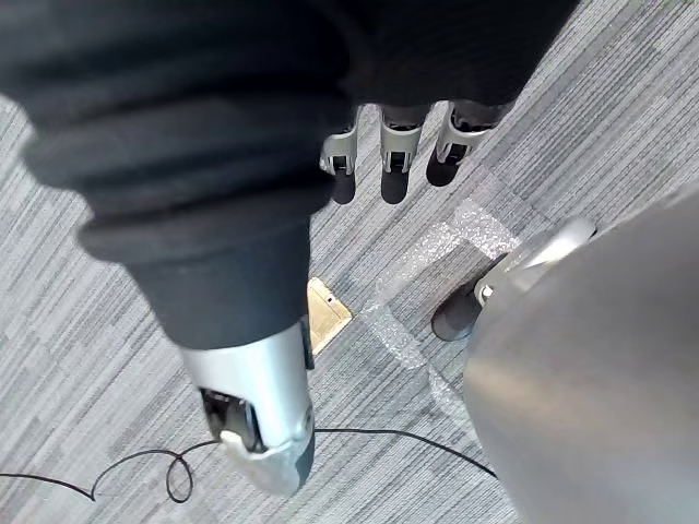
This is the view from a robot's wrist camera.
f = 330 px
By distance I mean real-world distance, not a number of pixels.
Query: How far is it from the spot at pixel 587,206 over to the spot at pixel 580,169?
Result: Looks like 59 millimetres.
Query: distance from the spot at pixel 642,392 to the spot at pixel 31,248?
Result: 1128 millimetres or so.
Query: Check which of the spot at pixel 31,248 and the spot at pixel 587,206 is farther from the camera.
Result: The farther one is the spot at pixel 31,248.
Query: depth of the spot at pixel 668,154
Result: 484 millimetres, roughly.
